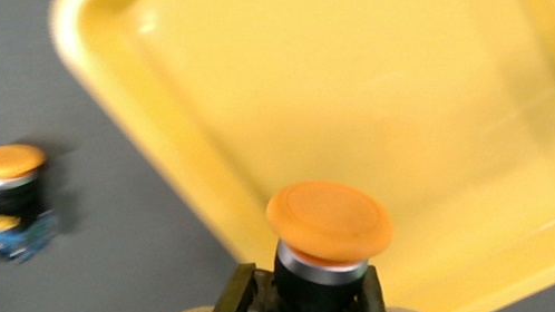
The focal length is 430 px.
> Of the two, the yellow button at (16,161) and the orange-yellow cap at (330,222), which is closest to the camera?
the orange-yellow cap
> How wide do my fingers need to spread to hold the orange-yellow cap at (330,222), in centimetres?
around 3.9 cm
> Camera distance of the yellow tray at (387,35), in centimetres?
around 26.7 cm
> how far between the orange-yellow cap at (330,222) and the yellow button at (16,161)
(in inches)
around 10.4 in
